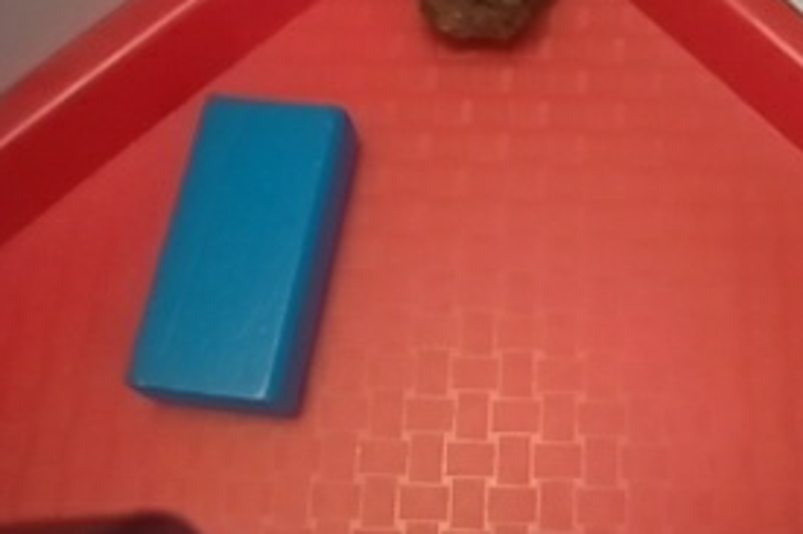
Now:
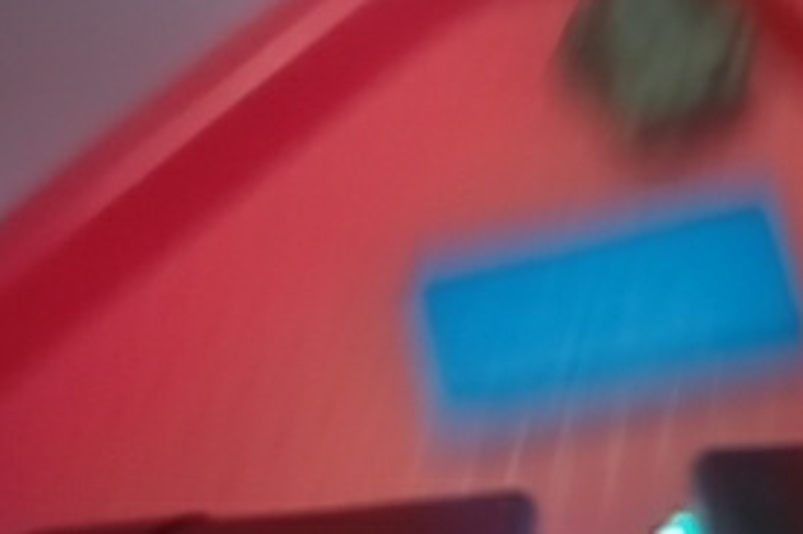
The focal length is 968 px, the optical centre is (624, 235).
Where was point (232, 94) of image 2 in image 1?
[186, 16]
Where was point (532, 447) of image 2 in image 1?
[440, 281]
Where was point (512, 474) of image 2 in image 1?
[424, 302]
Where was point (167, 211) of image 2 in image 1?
[130, 114]
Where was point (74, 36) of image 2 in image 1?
out of view
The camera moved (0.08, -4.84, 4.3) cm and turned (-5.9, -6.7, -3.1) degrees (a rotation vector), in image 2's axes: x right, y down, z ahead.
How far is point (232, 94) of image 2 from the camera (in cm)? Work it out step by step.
In image 1: (186, 16)
Lens distortion: small
Corrected for the turn = (186, 16) rotated by (5.9, 6.7, 3.1) degrees = (320, -100)
Parallax in y = -100 - 94 = -194 px
Pixels from centre = -100 - 235 = -335 px
Depth = (focal length × move down - pixels from centre × move ahead) / parallax = (968 × (-4.84) - (-335) × 4.3) / (-194) = (-4685.12 - (-1440.5)) / (-194) = -3244.62 / (-194) = 16.7 cm
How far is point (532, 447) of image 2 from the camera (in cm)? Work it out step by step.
In image 1: (440, 281)
Lens distortion: small
Corrected for the turn = (440, 281) rotated by (5.9, 6.7, 3.1) degrees = (556, 174)
Parallax in y = 174 - 447 = -273 px
Pixels from centre = 174 - 235 = -61 px
Depth = (focal length × move down - pixels from centre × move ahead) / parallax = (968 × (-4.84) - (-61) × 4.3) / (-273) = (-4685.12 - (-262.3)) / (-273) = -4422.82 / (-273) = 16.2 cm
